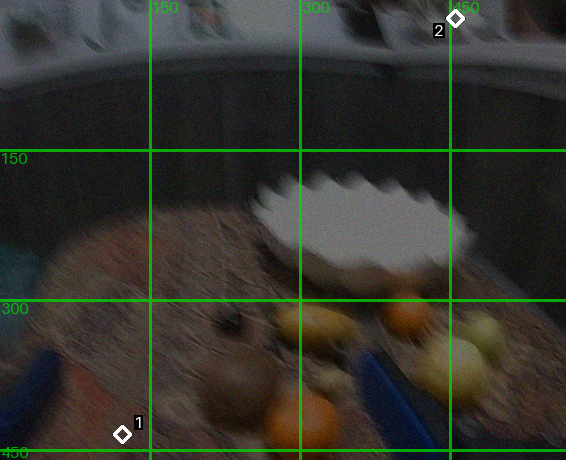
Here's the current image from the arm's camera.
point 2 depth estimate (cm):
103.4
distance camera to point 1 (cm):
20.1
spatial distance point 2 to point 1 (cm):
146.2
